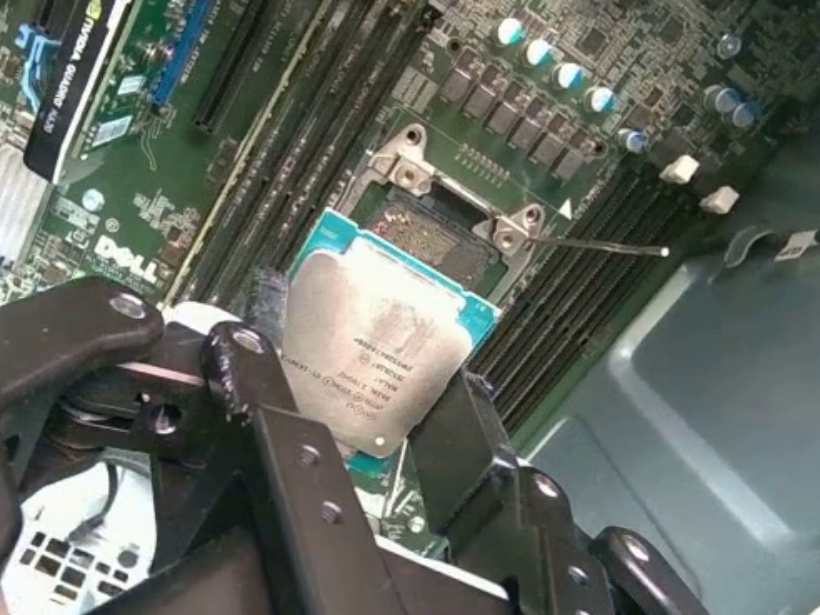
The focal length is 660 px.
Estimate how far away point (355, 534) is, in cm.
7.6
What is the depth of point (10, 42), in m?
0.232
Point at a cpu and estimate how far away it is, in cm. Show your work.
Pixel: (384, 364)
Opposite edges: (287, 300), (439, 394)
Span in the image = sqrt((439 - 287)**2 + (394 - 300)**2) = 179 px
Actual span ~ 4.0 cm
Depth = focal length * actual span / span in the image = 660 * 4.0 / 179 = 14.7 cm
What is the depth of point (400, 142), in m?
0.244
